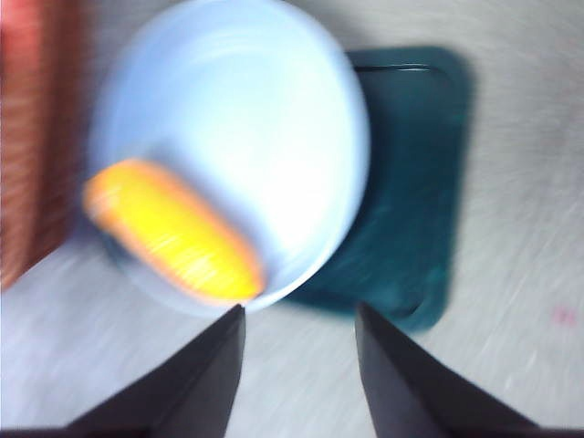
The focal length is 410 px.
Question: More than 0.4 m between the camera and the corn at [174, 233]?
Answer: no

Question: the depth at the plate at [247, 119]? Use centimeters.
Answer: approx. 27.7 cm

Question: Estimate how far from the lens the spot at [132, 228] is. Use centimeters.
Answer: approx. 26.2 cm

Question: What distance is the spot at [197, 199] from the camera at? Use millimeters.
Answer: approx. 278 mm

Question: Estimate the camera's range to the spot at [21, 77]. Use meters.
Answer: approx. 0.289 m

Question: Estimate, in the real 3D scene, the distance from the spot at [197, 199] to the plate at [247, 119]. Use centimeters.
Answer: approx. 6.3 cm

